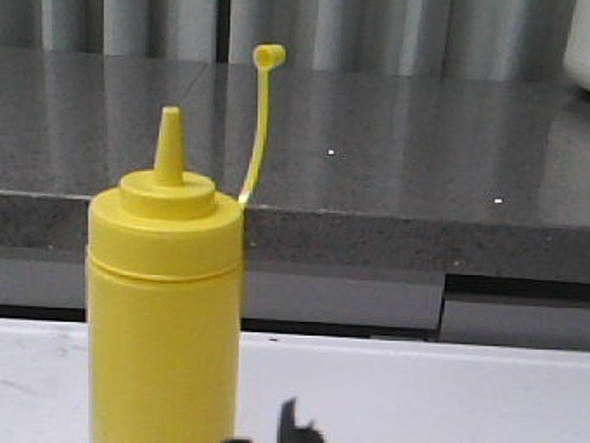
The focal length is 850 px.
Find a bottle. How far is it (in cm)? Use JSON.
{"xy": [165, 251], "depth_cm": 31.1}
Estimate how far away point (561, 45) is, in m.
1.170
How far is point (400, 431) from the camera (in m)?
0.498
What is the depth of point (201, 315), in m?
0.325
